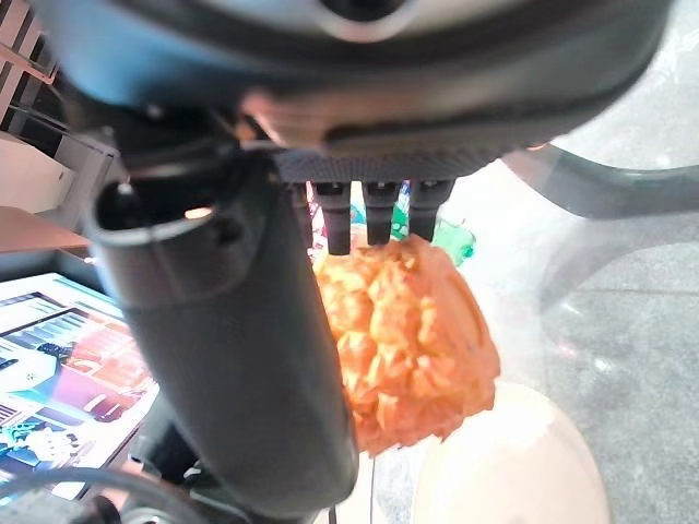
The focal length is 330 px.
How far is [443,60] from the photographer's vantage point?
4.2 cm

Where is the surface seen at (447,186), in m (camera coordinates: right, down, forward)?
(0.034, -0.029, 0.112)

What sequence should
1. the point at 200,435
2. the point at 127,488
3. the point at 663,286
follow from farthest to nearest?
1. the point at 663,286
2. the point at 127,488
3. the point at 200,435

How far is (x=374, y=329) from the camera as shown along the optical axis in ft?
0.301

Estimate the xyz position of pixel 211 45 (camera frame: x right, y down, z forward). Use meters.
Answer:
(-0.016, -0.027, 0.039)

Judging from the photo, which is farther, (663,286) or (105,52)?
(663,286)

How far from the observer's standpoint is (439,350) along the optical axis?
0.088m

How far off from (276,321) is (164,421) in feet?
0.678

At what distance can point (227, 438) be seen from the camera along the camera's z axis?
0.220 feet

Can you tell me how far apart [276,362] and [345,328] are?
35mm

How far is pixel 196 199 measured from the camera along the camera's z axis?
0.053m

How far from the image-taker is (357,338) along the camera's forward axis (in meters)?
0.091

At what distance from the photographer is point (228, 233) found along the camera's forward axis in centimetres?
4.9

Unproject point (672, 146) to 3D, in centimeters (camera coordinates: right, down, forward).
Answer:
(54.6, -21.1, 54.4)

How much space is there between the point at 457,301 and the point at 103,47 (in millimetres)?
93

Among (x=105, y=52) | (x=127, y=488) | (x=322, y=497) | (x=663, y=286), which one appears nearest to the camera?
(x=105, y=52)

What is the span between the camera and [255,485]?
0.076m

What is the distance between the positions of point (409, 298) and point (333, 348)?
3.1cm

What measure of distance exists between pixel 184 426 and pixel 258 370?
0.019 meters

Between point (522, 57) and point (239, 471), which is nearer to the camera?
point (522, 57)

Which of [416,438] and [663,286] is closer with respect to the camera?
[416,438]

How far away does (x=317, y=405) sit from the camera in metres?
0.070

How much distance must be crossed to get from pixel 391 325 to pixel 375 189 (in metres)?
0.049
